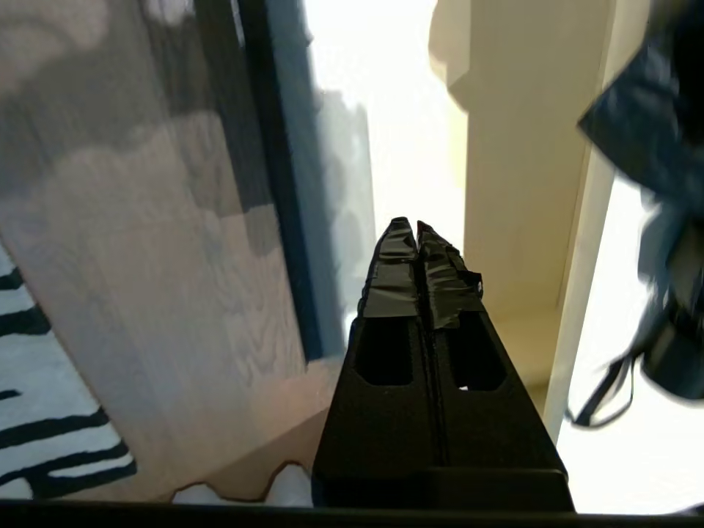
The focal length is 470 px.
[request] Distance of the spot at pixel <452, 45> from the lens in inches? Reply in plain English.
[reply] From the lens, the spot at pixel <452, 45> is about 10.9 inches away.
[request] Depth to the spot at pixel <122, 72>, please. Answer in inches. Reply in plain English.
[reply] From where the picture was taken, the spot at pixel <122, 72> is about 20.1 inches away.
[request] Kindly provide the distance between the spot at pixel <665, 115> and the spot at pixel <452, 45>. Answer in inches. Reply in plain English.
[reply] distance from the spot at pixel <665, 115> to the spot at pixel <452, 45> is roughly 5.8 inches
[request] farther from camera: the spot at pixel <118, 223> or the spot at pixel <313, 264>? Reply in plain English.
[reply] Given the spot at pixel <118, 223> and the spot at pixel <313, 264>, the farther one from the lens is the spot at pixel <118, 223>.
